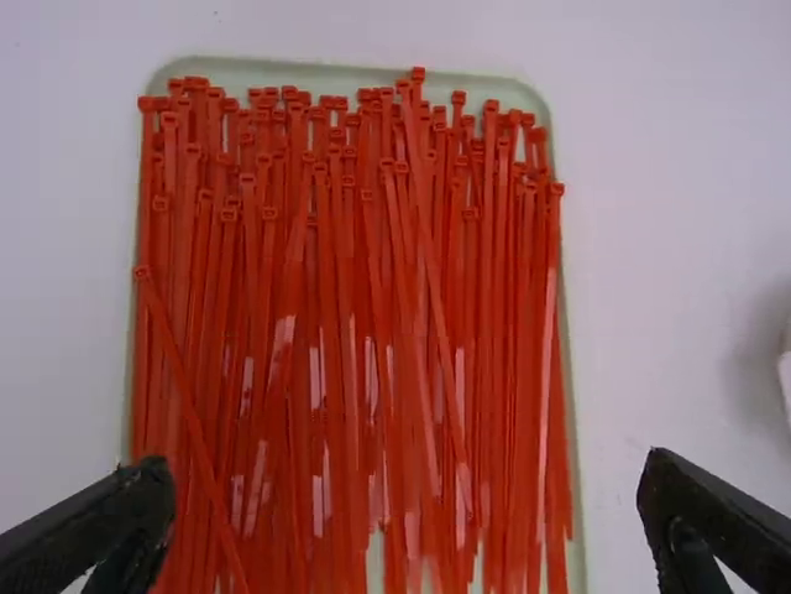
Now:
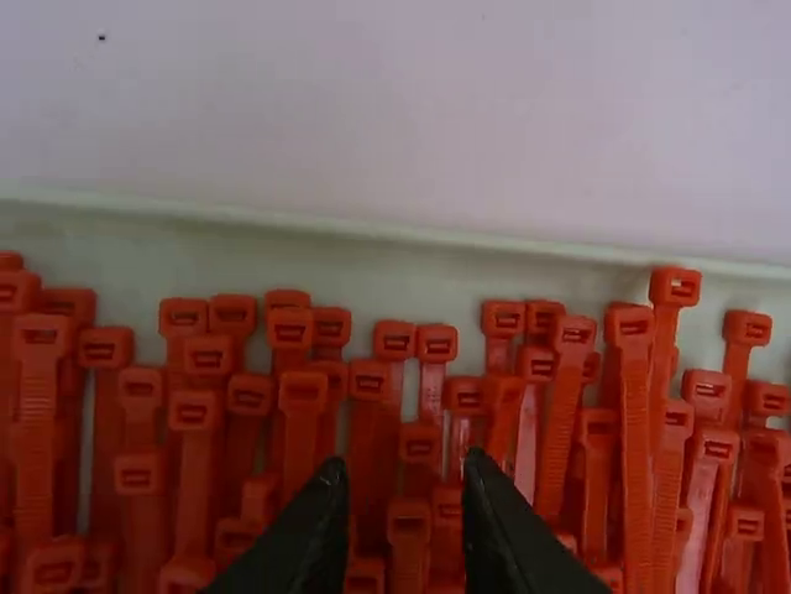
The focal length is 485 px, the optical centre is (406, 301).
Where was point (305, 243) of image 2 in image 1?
[293, 72]
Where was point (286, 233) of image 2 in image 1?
[286, 69]
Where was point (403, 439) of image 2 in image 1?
[332, 131]
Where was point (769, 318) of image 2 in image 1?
[465, 92]
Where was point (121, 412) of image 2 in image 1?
[237, 123]
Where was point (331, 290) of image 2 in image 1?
[303, 87]
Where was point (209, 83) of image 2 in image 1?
[255, 25]
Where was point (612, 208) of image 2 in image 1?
[405, 60]
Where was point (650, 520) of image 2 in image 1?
[419, 150]
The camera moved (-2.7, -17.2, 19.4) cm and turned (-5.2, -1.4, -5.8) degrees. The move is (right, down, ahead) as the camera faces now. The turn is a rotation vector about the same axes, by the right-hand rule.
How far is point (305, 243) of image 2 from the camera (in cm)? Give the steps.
In image 1: (293, 72)
Lens distortion: small
Without the rotation = (293, 72) rotated by (5.2, 1.4, 5.8) degrees = (327, 7)
Shift in y = 7 - 243 = -236 px
Pixels from centre = 7 - 301 = -294 px
Depth = (focal length · move down - pixels from centre · move ahead) / shift = (485 · (-17.2) - (-294) · 19.4) / (-236) = (-8342 - (-5703.6)) / (-236) = -2638.4 / (-236) = 11.2 cm
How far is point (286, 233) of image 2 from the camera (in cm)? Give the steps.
In image 1: (286, 69)
Lens distortion: small
Without the rotation = (286, 69) rotated by (5.2, 1.4, 5.8) degrees = (320, 3)
Shift in y = 3 - 233 = -230 px
Pixels from centre = 3 - 301 = -298 px
Depth = (focal length · move down - pixels from centre · move ahead) / shift = (485 · (-17.2) - (-298) · 19.4) / (-230) = (-8342 - (-5781.2)) / (-230) = -2560.8 / (-230) = 11.1 cm
